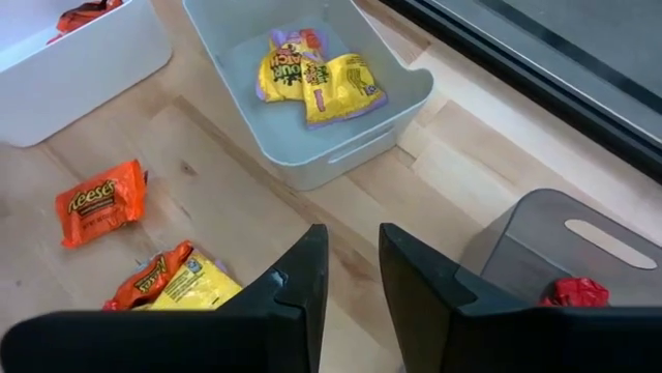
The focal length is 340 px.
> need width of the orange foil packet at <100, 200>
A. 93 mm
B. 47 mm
B. 47 mm
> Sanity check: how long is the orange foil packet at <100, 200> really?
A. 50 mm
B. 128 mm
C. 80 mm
C. 80 mm
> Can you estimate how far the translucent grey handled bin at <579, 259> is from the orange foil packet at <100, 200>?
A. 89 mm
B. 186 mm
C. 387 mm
C. 387 mm
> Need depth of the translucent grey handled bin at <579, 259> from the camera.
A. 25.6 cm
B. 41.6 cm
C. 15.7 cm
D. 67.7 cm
A. 25.6 cm
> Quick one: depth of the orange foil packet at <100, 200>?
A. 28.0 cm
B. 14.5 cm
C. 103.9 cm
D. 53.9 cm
A. 28.0 cm
